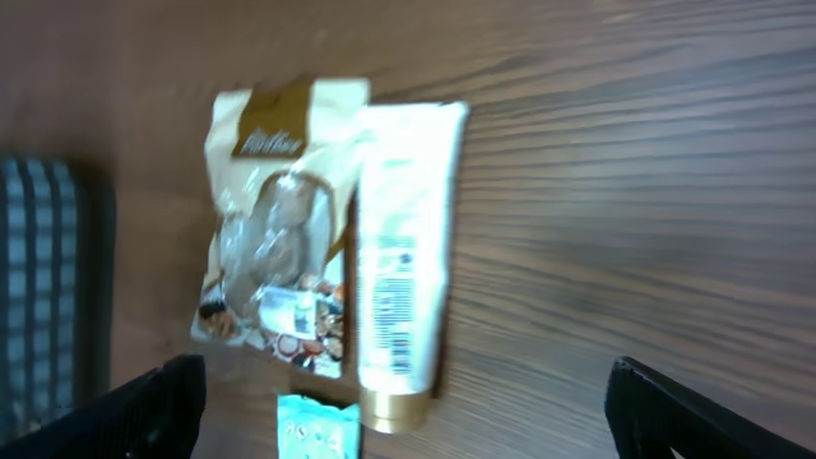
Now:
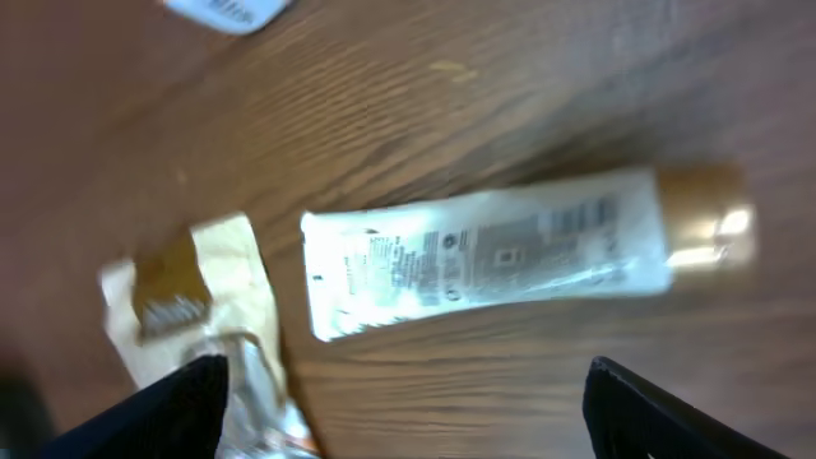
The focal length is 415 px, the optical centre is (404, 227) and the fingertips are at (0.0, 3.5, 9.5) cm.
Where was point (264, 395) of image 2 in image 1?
[318, 243]
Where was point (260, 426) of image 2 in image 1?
[303, 267]
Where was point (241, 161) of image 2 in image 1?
[382, 35]
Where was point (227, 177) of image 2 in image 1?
[363, 46]
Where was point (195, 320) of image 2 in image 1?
[287, 155]
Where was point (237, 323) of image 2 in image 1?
[321, 169]
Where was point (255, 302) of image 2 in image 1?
[344, 156]
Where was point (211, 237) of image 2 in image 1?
[330, 90]
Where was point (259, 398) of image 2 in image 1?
[312, 244]
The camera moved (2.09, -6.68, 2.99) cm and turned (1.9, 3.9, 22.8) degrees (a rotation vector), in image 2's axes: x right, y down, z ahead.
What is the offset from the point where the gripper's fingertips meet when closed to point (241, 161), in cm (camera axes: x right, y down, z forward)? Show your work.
In image 1: (382, 35)
Lens distortion: small
Without the rotation = (382, 35) rotated by (-1.9, -3.9, -22.8) degrees = (285, 78)
Parallax in y = 78 - 161 = -83 px
Pixels from centre = 78 - 227 = -149 px
Depth = (focal length × move down - pixels from centre × move ahead) / parallax = (415 × (-6.68) - (-149) × 2.99) / (-83) = (-2772.2 - (-445.51)) / (-83) = -2326.69 / (-83) = 28.0 cm
Right of the camera = (x - centre x) × depth / focal length = (241 - 404) × 28.0 / 415 = -11.0 cm
Down from the camera = (y - centre y) × depth / focal length = (161 - 227) × 28.0 / 415 = -4.5 cm
From the fingertips = (right, down, depth) - fingertips = (-11.0, -4.5, 28.0) - (0.0, 3.5, 9.5) = (-11.0, -8.0, 18.5) cm
Between the fingers? no
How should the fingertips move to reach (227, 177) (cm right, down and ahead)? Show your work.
In image 1: (363, 46)
Lens distortion: small
Without the rotation = (363, 46) rotated by (-1.9, -3.9, -22.8) degrees = (271, 95)
Parallax in y = 95 - 177 = -82 px
Pixels from centre = 95 - 227 = -132 px
Depth = (focal length × move down - pixels from centre × move ahead) / parallax = (415 × (-6.68) - (-132) × 2.99) / (-82) = (-2772.2 - (-394.68)) / (-82) = -2377.52 / (-82) = 29.0 cm
Right of the camera = (x - centre x) × depth / focal length = (227 - 404) × 29.0 / 415 = -12.4 cm
Down from the camera = (y - centre y) × depth / focal length = (177 - 227) × 29.0 / 415 = -3.5 cm
From the fingertips = (right, down, depth) - fingertips = (-12.4, -3.5, 29.0) - (0.0, 3.5, 9.5) = (-12.4, -7.0, 19.5) cm
Between the fingers? no
